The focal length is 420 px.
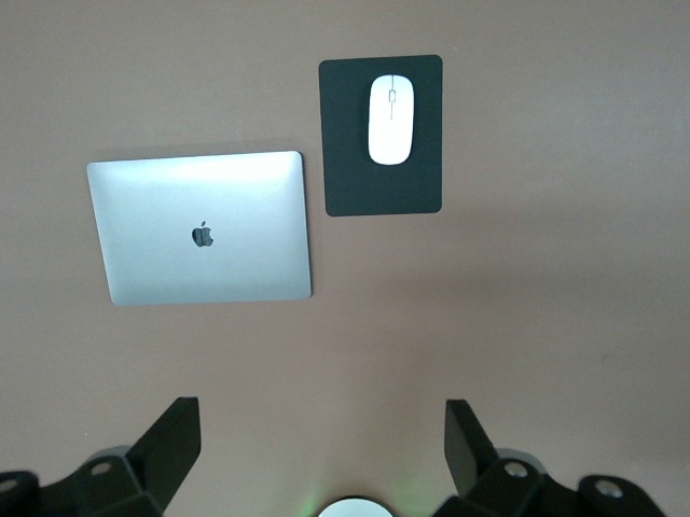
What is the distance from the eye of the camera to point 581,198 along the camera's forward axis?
1.927 ft

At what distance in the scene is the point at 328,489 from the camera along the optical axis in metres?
0.704

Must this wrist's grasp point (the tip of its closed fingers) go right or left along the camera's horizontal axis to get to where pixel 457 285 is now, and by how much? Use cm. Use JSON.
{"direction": "right", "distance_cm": 17.2}

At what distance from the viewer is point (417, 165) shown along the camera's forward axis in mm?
580

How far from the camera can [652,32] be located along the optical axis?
0.538 metres

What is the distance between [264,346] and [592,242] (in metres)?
0.511

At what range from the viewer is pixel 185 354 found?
2.143 ft

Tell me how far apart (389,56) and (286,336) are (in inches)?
16.73

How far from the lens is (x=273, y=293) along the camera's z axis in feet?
2.047

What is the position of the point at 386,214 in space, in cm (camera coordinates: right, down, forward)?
(5.4, -6.9, 59.8)

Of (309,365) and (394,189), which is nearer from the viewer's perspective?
(394,189)

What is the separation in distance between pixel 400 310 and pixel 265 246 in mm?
222

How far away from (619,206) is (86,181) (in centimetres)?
76.2

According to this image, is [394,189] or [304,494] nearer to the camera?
[394,189]

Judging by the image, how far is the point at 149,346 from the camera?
65.1cm

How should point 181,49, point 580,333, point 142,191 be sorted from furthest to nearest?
point 580,333
point 142,191
point 181,49

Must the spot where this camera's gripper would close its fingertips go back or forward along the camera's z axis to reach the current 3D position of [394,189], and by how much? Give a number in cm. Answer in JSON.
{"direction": "forward", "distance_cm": 42.5}

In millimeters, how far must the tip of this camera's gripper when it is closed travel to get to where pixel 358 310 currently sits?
468

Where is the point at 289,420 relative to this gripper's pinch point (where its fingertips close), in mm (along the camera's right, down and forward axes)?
(-85, 194, 512)

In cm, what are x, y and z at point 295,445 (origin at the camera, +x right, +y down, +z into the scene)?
(-8.6, 30.1, 68.7)

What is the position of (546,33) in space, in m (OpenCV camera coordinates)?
(0.258, -0.300, 0.541)

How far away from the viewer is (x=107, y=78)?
56.3 centimetres

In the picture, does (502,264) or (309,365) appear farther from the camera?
(309,365)

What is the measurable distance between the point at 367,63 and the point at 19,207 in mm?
540

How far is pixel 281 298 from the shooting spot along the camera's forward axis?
625 mm

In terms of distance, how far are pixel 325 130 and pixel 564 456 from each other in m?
0.642

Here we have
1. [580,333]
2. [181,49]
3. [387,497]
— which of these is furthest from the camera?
[387,497]
